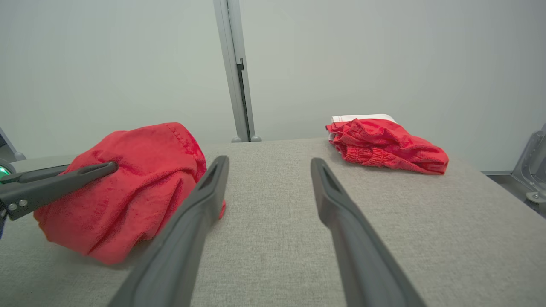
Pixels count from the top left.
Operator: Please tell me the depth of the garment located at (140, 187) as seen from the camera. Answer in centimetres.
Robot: I'd estimate 18.7 centimetres.
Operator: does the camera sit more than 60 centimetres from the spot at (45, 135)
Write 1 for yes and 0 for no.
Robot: 1
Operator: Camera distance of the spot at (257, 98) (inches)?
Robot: It's roughly 26.2 inches from the lens.
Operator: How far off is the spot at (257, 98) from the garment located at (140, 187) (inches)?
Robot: Looks like 20.6 inches.
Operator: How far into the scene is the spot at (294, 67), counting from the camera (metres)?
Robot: Roughly 0.612 metres.
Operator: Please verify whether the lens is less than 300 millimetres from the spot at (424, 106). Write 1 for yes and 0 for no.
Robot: 0
